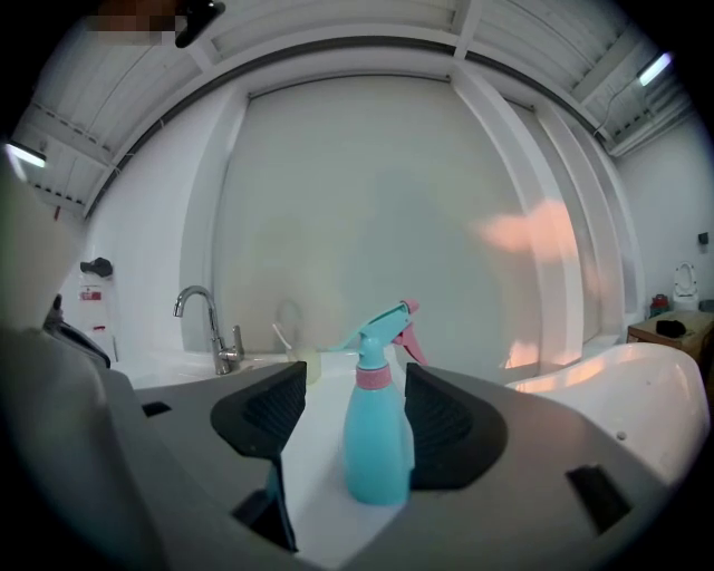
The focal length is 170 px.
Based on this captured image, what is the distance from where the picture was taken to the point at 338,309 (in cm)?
60.8

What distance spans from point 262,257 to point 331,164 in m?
0.517

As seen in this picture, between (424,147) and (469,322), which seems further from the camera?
(424,147)

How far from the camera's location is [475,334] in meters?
0.589

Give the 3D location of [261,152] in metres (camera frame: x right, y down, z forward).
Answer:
(-0.526, -0.708, 0.707)

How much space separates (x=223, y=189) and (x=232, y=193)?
0.092 metres

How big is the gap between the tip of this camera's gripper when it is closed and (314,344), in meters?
0.543

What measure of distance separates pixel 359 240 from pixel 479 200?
0.607 m

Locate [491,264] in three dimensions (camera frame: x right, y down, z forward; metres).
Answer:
(0.577, -0.074, 0.617)

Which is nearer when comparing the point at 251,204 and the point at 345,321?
the point at 345,321

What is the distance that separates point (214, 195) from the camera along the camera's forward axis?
0.664m

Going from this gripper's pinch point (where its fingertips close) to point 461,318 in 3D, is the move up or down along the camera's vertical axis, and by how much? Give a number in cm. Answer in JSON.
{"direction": "down", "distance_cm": 9.1}

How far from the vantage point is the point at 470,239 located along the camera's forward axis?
2.064ft

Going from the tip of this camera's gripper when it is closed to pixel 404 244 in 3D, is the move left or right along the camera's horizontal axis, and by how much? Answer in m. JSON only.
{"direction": "right", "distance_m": 0.186}

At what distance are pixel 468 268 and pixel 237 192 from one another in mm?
1134

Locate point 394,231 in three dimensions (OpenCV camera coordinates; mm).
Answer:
(142, -198, 636)

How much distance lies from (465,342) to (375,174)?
80.5 centimetres

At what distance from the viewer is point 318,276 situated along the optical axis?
0.624m

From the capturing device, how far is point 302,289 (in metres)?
0.620

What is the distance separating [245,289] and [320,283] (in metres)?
0.328

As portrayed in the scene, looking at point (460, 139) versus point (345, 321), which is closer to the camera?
point (345, 321)

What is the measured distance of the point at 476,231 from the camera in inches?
24.89

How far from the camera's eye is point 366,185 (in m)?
0.661

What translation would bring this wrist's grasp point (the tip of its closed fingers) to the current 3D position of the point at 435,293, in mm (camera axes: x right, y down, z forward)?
(303, -7, 502)

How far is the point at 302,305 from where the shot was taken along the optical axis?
2.011ft
